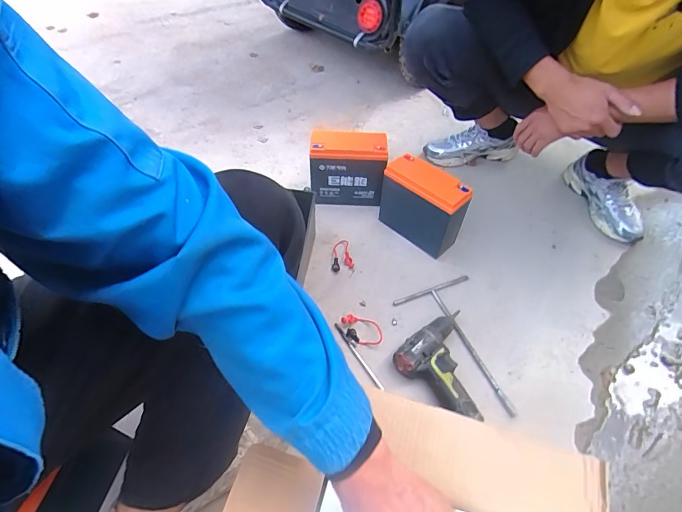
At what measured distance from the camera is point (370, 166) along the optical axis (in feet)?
3.007

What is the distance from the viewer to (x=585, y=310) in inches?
33.70

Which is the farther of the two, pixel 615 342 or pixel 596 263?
pixel 596 263

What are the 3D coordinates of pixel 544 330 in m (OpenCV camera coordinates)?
(0.422, 0.154, 0.798)

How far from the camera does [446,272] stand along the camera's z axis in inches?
35.00

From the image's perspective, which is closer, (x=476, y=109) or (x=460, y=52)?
(x=460, y=52)

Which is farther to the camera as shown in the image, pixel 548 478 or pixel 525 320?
pixel 525 320

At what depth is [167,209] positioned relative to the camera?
0.866ft

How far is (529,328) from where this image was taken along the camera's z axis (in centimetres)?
79.6

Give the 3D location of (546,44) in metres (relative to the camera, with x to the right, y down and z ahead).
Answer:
(0.406, -0.418, 0.764)

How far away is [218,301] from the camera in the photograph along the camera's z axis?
0.293 metres

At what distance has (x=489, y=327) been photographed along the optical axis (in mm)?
797

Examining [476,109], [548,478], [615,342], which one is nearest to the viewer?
[548,478]

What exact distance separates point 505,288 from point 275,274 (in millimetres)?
679

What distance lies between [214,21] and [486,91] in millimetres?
1734

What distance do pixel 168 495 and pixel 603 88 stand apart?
99.5 centimetres

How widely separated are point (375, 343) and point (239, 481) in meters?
0.401

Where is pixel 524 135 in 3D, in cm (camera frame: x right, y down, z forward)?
(40.7, -26.8, 85.8)

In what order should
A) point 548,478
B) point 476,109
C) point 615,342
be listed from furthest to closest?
1. point 476,109
2. point 615,342
3. point 548,478

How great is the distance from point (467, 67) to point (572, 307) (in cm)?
57.1

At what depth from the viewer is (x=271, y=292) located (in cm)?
30.7

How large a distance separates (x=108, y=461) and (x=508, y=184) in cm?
119.6

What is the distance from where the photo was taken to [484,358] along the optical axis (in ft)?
2.475
